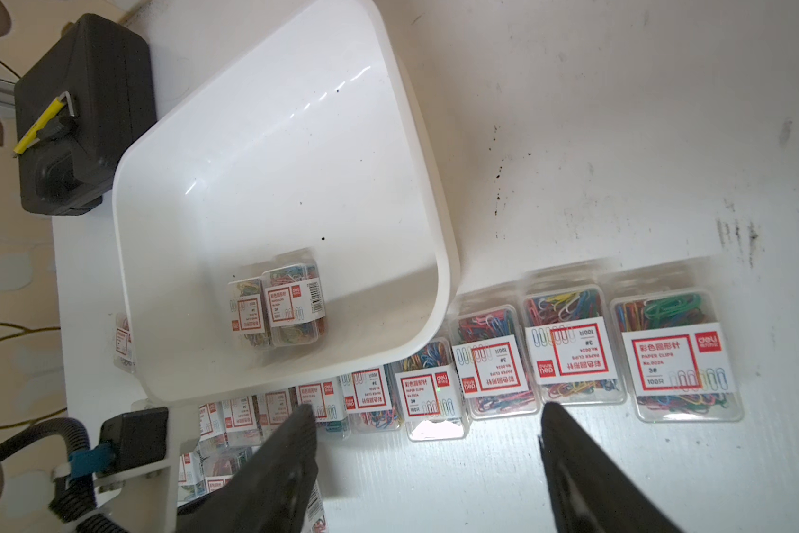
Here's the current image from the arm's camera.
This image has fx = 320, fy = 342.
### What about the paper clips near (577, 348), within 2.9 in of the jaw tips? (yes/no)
no

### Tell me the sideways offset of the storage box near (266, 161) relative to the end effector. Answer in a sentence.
The arm's lateral step to align the jaws with the storage box near (266, 161) is 6.7 in left.

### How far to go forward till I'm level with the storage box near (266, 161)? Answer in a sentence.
In the pointing direction, the distance still to close between the jaws and the storage box near (266, 161) is 10.9 in.

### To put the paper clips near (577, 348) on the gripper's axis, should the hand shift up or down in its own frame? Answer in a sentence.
To aim directly at the paper clips near (577, 348), the end effector must shift, in its own frame, down.

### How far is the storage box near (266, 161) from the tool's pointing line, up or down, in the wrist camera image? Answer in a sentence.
The gripper's vertical error to the storage box near (266, 161), expressed in its own frame, is 0.4 in up.

